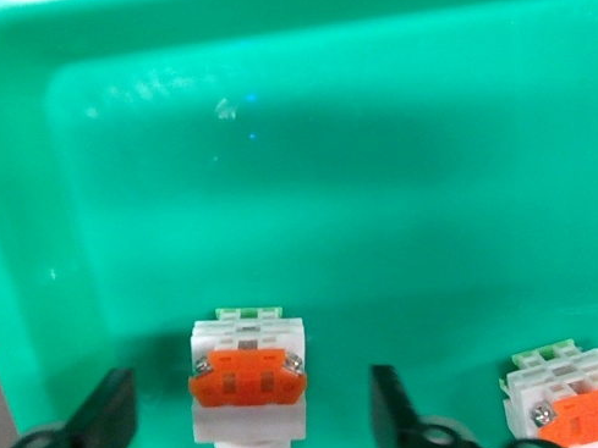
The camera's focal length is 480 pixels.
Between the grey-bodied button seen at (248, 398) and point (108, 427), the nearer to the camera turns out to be point (108, 427).
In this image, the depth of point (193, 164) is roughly 15.5 centimetres.
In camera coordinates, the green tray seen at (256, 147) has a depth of 15.4 centimetres.
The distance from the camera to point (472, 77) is 15.2 centimetres.
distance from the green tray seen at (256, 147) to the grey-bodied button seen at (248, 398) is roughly 8.1 centimetres
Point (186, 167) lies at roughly 15.5 centimetres from the camera.
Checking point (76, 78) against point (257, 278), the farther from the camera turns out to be point (257, 278).
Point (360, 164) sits 15.8 centimetres from the camera.
